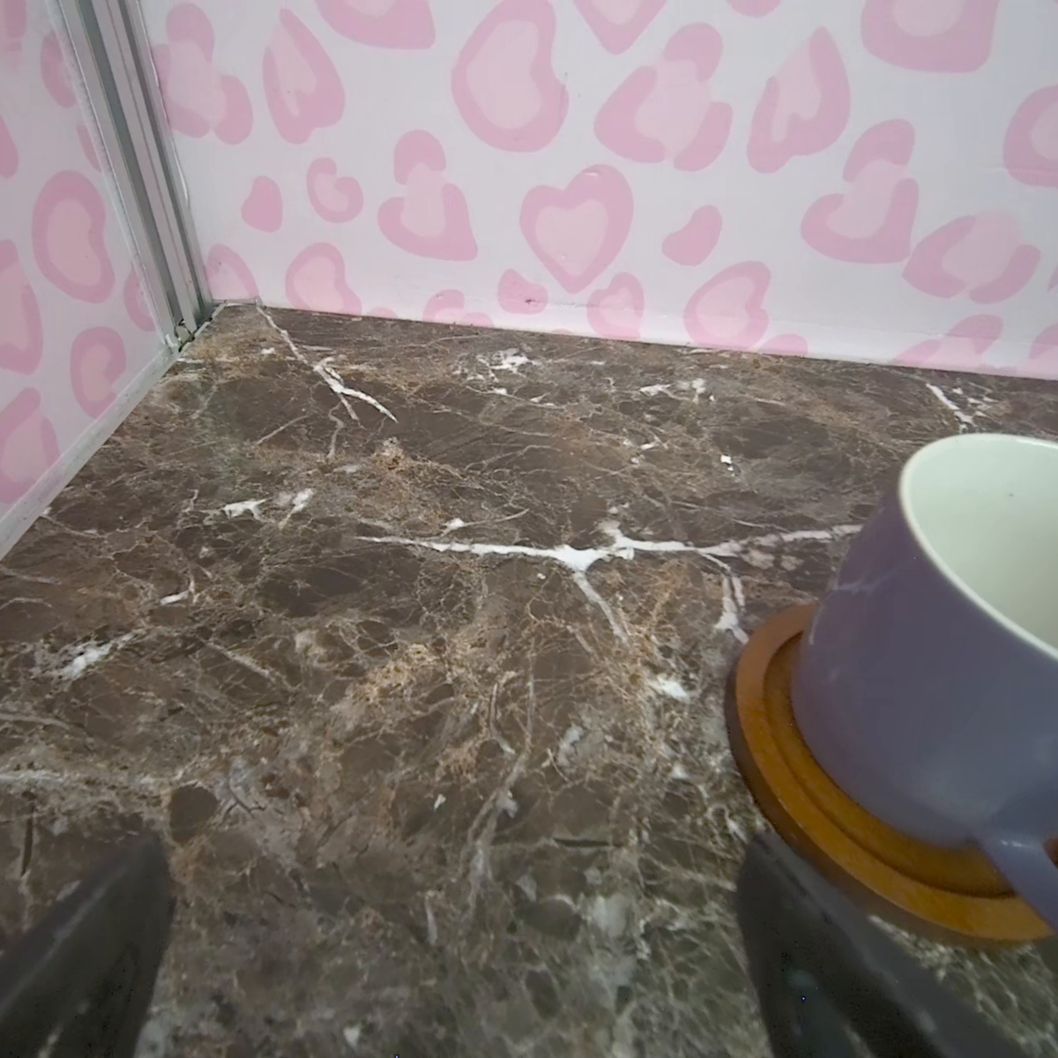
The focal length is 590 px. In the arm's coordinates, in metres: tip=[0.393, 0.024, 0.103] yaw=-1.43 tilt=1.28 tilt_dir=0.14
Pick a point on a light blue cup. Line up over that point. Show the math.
Light blue cup: pixel (1049, 651)
Going straight down, the gripper lands at: (437, 1008)
Gap right in the image ≈ 0.127 m
Gap up in the image ≈ 0.039 m
Image right, in the arm's axes = (cos(yaw), sin(yaw)) = (cos(-1.43), sin(-1.43)) = (0.140, -0.990)
Image up, in the arm's axes = (-sin(yaw), cos(yaw)) = (0.990, 0.140)
Move = gap right · image right + gap up · image up = 0.127 · (0.140, -0.990) + 0.039 · (0.990, 0.140) = (0.056, -0.120) m
Target = tip + move = (0.393, 0.024) + (0.056, -0.120) = (0.449, -0.096) m
Distance to move = √(0.056² + (-0.120)²) = 0.132 m
Already lined up (within 0.02 m)? 0.132 ≥ 0.02, so no
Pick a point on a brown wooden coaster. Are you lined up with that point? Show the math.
Brown wooden coaster: pixel (932, 887)
Going straight down, the gripper lands at: (437, 1008)
Gap right in the image ≈ 0.144 m
Gap up in the image ≈ 0.023 m
Image right, in the arm's axes = (cos(yaw), sin(yaw)) = (cos(-1.43), sin(-1.43)) = (0.140, -0.990)
Image up, in the arm's axes = (-sin(yaw), cos(yaw)) = (0.990, 0.140)
Move = gap right · image right + gap up · image up = 0.144 · (0.140, -0.990) + 0.023 · (0.990, 0.140) = (0.043, -0.139) m
Target = tip + move = (0.393, 0.024) + (0.043, -0.139) = (0.436, -0.115) m
Distance to move = √(0.043² + (-0.139)²) = 0.145 m
Lined up (within 0.02 m)? 0.145 ≥ 0.02, so no
